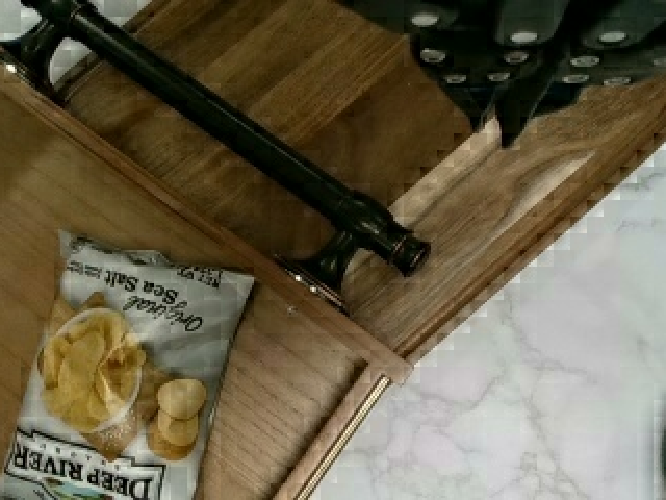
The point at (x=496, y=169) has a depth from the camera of 0.43 metres.
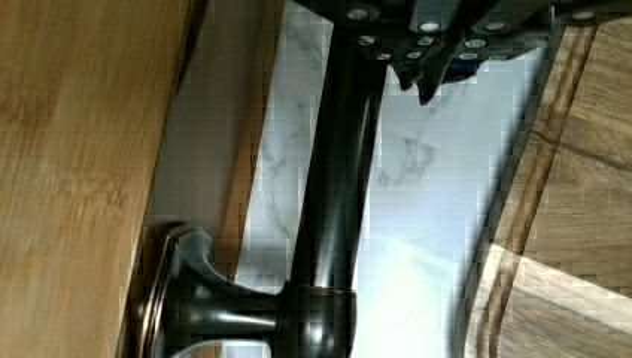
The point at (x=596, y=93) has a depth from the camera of 0.22 metres.
